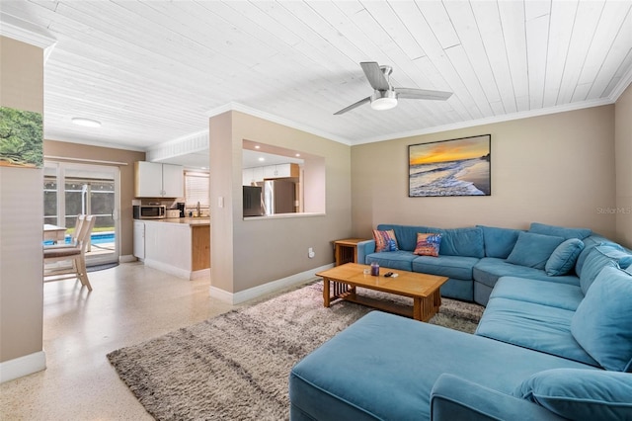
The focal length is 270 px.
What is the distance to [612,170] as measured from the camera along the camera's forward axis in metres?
3.19

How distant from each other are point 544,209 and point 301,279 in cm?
347

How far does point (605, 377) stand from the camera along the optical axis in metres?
0.75

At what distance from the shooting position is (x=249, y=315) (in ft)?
9.64

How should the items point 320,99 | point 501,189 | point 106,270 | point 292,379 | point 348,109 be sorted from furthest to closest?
1. point 106,270
2. point 501,189
3. point 320,99
4. point 348,109
5. point 292,379

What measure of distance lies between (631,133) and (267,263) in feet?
13.7

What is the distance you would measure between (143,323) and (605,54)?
4845 mm

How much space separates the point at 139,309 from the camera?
3156 mm

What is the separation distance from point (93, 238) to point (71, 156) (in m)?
1.79

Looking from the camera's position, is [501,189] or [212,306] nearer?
[212,306]

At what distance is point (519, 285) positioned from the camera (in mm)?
2457

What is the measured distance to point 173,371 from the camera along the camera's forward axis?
77.9 inches

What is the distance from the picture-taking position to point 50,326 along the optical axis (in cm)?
271

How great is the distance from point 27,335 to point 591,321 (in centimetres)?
355

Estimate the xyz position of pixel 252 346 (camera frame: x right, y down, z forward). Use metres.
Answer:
(-0.54, 1.14, 2.31)

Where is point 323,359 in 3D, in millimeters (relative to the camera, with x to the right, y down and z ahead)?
(35, 708, 1304)

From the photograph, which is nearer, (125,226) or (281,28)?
(281,28)

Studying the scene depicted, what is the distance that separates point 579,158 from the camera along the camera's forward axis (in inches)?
133

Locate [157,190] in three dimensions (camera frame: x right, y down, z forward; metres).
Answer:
(-3.39, -0.43, 5.85)

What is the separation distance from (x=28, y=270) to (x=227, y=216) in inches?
69.1

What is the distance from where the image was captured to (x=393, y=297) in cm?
345

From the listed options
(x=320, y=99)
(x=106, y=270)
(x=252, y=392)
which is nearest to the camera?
(x=252, y=392)
